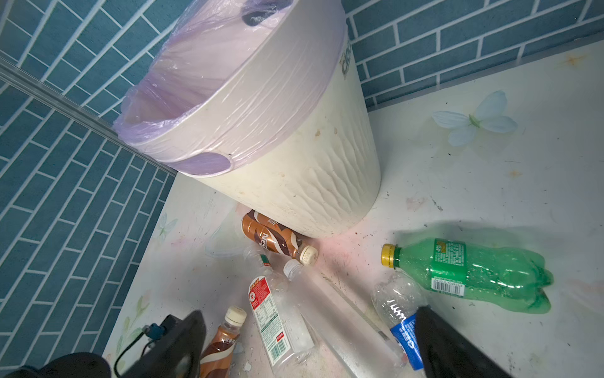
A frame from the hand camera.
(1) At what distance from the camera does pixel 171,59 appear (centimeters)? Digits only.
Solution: 30.1
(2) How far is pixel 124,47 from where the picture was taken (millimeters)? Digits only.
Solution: 448
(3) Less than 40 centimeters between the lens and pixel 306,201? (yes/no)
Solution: yes
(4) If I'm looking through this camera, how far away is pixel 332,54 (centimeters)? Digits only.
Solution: 17.9
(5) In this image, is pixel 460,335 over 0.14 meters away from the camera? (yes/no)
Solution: no
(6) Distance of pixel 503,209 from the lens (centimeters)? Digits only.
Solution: 29.0
